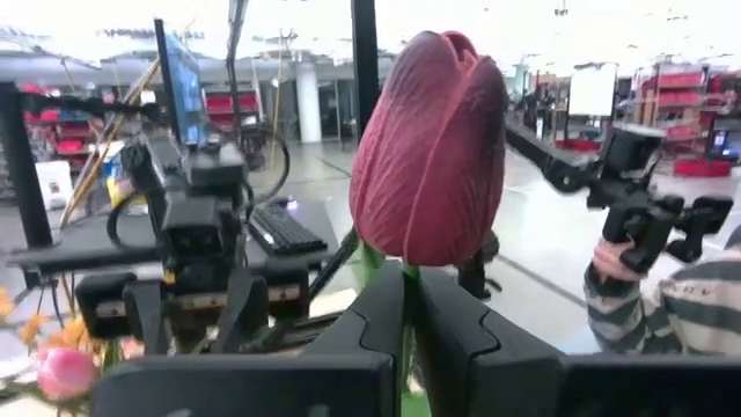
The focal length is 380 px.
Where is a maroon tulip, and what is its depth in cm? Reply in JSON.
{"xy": [428, 169], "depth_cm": 8.4}
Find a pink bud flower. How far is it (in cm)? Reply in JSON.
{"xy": [65, 366], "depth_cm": 30.6}
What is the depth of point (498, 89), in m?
0.084
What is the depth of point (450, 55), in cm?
8.6
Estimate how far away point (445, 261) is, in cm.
9.1
